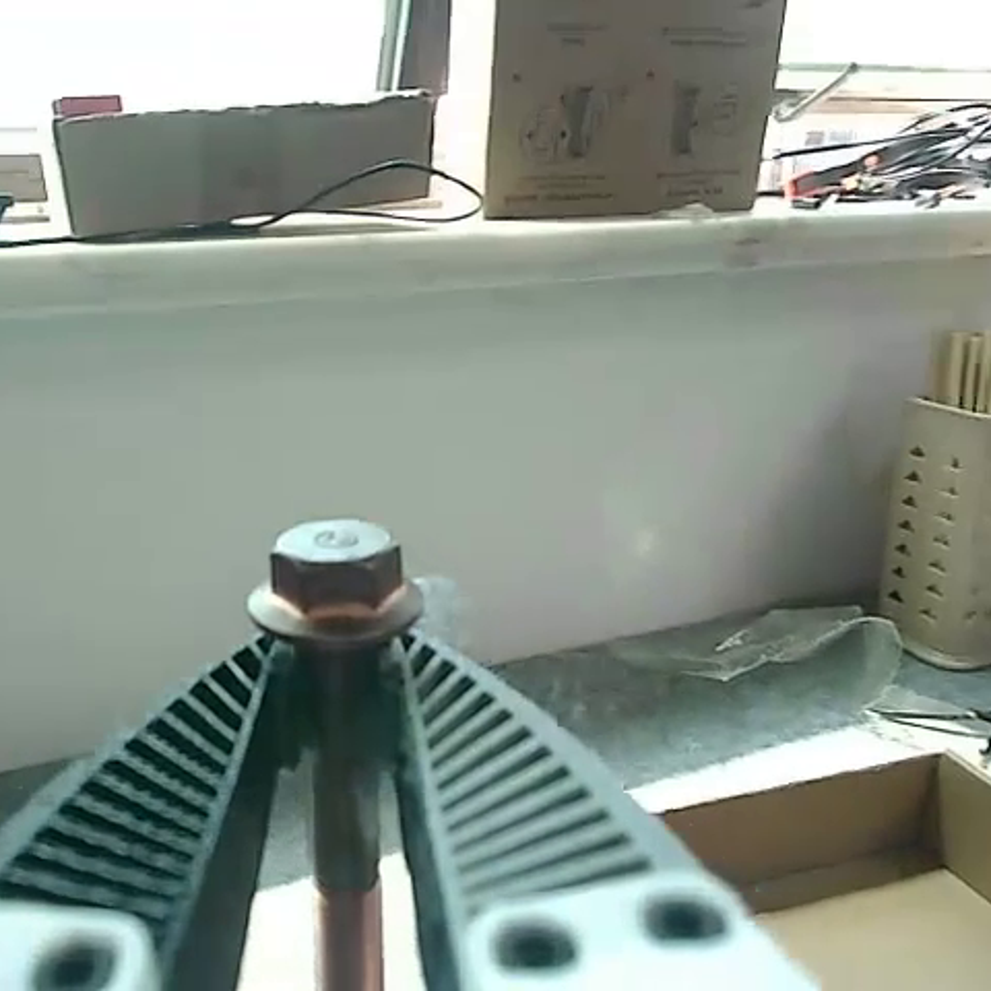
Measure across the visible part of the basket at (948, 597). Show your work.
True span ≈ 15.7 cm
Opposite edges: (949, 407), (949, 667)
Span in the image = 667 - 407 = 260 px
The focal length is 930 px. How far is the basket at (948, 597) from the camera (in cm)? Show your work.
Depth = focal length · true span / span in the image = 930 · 15.7 / 260 = 56.2 cm
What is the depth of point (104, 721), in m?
0.51
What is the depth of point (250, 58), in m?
0.85
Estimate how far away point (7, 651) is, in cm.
48.0
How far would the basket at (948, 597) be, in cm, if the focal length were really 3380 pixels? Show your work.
Depth = focal length · true span / span in the image = 3380 · 15.7 / 260 = 204.1 cm
